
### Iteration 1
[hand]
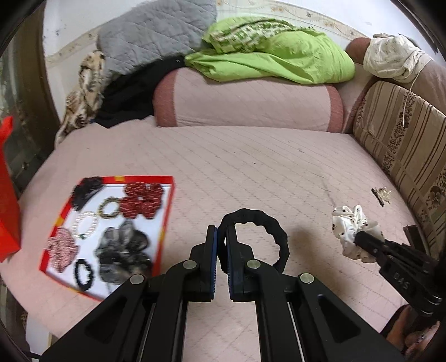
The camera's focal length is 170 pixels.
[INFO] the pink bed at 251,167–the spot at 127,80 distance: 0.641 m
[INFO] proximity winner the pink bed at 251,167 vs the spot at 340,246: The spot at 340,246
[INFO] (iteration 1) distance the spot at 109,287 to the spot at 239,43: 0.767 m
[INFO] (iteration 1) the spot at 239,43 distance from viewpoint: 0.459 m

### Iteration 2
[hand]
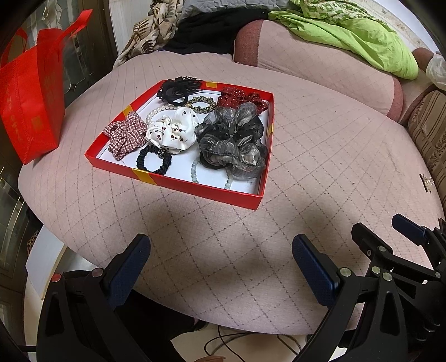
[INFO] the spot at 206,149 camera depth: 0.180 m
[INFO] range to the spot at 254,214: 0.190 m
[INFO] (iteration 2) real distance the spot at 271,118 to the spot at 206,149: 0.148 m
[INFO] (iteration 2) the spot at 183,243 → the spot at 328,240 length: 0.172 m
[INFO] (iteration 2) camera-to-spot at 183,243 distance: 0.172 m
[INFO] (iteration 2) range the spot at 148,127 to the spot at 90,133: 0.190 m
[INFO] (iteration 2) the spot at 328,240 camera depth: 0.173 m
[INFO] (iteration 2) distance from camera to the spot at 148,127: 0.217 m
